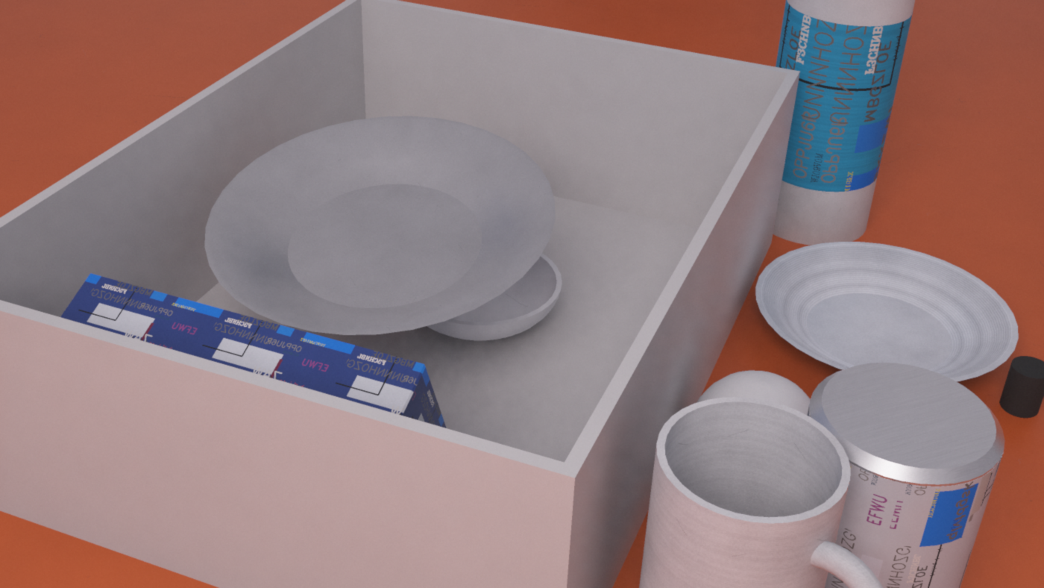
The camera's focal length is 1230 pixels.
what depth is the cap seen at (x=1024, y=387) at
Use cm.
About 64.5 centimeters
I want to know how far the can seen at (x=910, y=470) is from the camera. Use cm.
About 44.9 centimeters
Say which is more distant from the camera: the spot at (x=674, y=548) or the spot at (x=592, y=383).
The spot at (x=592, y=383)
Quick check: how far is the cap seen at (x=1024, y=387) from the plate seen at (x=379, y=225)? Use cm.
About 35.3 centimeters
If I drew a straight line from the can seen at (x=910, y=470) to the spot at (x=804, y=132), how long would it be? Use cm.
About 35.8 centimeters
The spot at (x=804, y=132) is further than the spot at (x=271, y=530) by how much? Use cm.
About 26.4 centimeters
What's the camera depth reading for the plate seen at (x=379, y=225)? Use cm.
About 66.5 centimeters
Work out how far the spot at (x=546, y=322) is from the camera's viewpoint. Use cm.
About 71.0 centimeters
